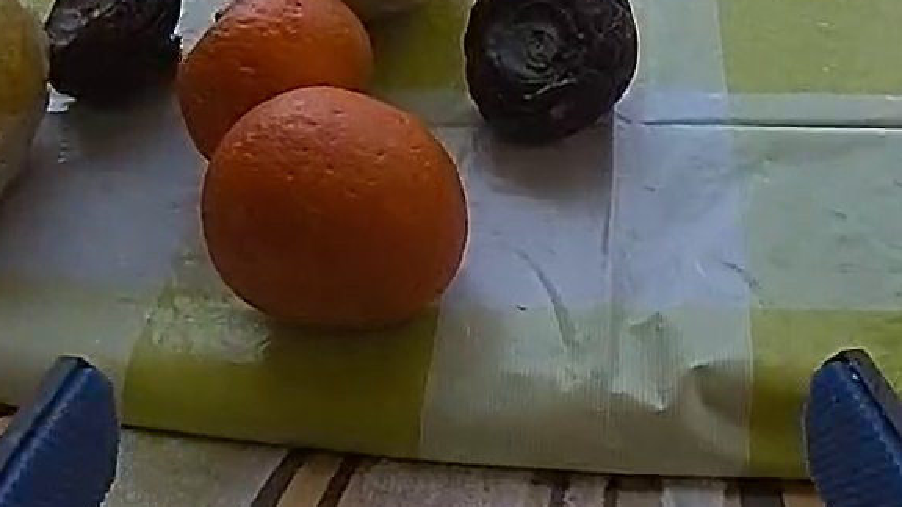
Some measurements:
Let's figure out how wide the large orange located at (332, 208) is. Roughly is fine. 44 millimeters.
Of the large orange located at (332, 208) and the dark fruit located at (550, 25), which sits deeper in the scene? The dark fruit.
